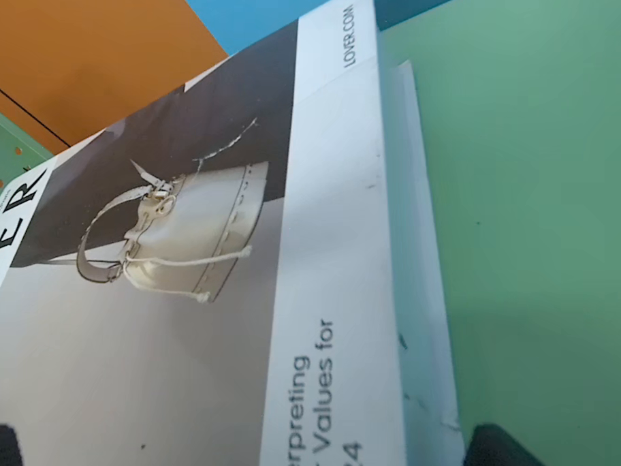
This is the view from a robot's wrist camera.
From the viewpoint of this photo, the surface at [314, 29] is 17 centimeters away.
From the viewpoint of this photo, the surface at [322, 438] is 10 centimeters away.
From the viewpoint of this photo, the surface at [600, 302] is 13 centimeters away.
From the viewpoint of this photo, the surface at [146, 347] is 13 centimeters away.
